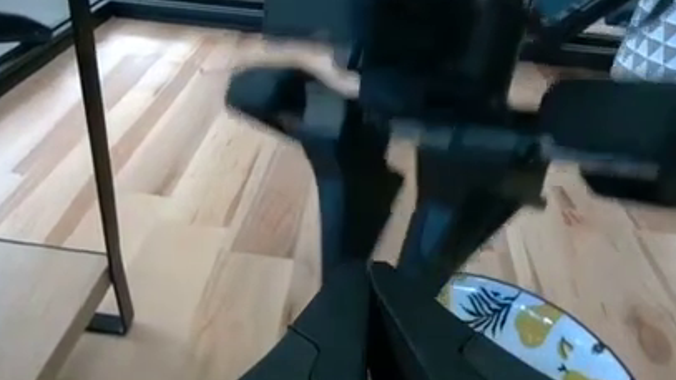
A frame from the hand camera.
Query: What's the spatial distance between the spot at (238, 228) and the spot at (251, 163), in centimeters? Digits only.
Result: 7.7
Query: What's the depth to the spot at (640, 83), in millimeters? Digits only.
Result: 147
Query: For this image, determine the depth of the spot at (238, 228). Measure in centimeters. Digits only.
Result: 33.6
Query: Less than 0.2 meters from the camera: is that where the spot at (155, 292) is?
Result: No
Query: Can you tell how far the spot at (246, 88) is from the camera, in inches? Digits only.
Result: 9.6
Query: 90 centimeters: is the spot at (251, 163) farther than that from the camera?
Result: No
